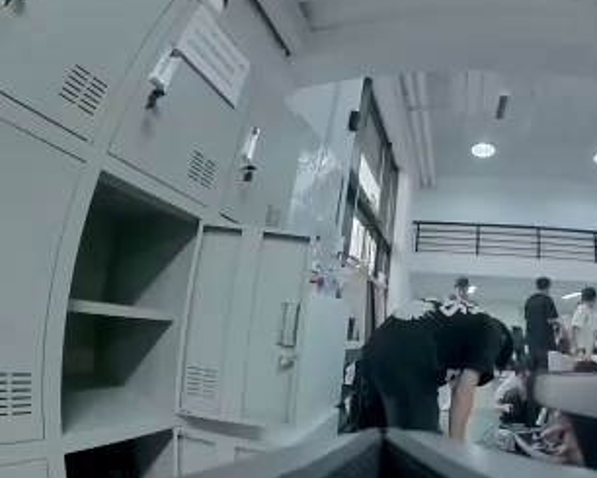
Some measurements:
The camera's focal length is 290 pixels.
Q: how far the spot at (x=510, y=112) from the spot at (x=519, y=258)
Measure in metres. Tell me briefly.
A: 3.04 meters
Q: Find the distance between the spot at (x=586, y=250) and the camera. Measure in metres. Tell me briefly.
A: Looks like 4.51 meters.
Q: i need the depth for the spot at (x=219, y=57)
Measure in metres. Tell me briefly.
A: Approximately 0.70 meters.
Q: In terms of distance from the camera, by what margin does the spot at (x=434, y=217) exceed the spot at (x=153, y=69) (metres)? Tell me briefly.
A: Around 5.66 meters, I think.
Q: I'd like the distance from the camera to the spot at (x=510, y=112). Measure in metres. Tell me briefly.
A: About 4.20 meters from the camera.
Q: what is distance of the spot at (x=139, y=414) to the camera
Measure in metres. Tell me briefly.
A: Looks like 0.53 meters.
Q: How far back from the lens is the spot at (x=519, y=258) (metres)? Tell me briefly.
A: 5.09 meters or so.
